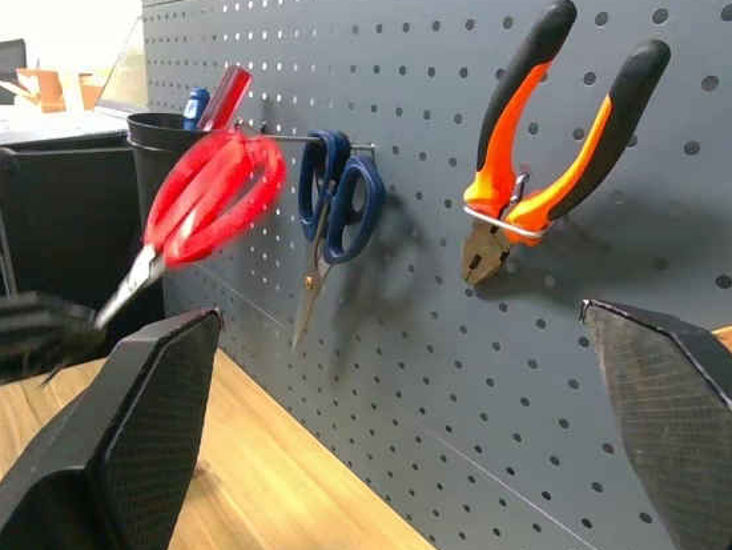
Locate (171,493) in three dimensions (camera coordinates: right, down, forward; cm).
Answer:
(-2.9, 3.3, 7.7)

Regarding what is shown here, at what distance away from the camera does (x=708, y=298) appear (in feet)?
0.71

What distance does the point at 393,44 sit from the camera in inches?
12.90

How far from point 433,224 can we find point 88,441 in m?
0.29

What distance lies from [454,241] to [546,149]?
0.08m

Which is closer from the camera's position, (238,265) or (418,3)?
(418,3)

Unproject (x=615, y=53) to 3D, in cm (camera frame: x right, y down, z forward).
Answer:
(10.8, -9.6, 22.8)

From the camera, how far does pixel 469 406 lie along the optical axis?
0.33 meters

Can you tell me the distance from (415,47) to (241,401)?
37.2 centimetres

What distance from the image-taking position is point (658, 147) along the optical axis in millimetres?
224

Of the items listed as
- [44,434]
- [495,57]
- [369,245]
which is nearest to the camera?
[44,434]

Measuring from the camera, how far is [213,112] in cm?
47.3

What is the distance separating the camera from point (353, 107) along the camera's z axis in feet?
1.20

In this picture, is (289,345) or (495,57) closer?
(495,57)

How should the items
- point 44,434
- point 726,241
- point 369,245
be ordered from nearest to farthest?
point 44,434
point 726,241
point 369,245

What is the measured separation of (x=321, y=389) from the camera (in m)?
0.47

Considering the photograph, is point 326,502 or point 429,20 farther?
point 326,502

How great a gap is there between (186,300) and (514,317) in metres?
0.51

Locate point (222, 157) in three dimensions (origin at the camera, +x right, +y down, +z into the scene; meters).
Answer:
(-0.077, -0.063, 0.281)

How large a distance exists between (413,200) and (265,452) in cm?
26.2

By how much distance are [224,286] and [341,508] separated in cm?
30.4

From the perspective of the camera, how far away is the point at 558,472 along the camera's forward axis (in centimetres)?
28.8

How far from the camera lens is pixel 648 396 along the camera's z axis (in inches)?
3.30
